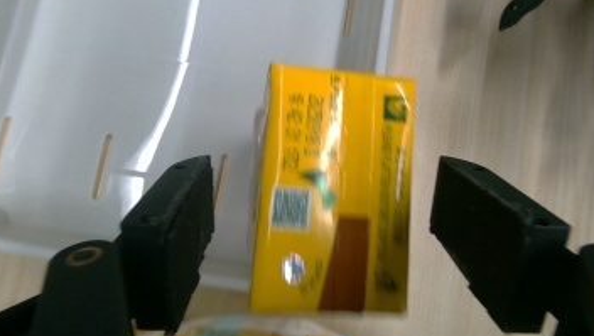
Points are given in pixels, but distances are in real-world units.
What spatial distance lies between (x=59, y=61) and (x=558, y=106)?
0.965 feet

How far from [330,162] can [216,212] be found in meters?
0.12

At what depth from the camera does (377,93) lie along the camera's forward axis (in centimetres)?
9.8

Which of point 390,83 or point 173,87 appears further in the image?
point 173,87

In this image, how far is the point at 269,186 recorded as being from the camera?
0.09 m

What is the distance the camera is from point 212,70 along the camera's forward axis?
20.9 cm

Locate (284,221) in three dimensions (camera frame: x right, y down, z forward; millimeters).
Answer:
(-3, 13, 92)

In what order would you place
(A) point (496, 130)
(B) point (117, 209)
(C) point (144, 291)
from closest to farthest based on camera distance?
(C) point (144, 291), (B) point (117, 209), (A) point (496, 130)

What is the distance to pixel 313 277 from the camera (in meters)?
0.09

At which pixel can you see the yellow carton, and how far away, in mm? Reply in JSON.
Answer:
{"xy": [331, 188], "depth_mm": 94}

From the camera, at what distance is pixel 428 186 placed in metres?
0.21

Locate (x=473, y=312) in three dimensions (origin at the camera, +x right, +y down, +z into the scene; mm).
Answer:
(98, 80, 205)

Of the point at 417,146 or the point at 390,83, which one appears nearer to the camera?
the point at 390,83

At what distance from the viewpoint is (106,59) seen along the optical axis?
8.08 inches

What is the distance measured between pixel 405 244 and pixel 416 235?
121 millimetres

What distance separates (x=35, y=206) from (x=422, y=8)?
0.25 metres

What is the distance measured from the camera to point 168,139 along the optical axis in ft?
0.67

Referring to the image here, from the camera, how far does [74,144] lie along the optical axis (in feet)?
0.65
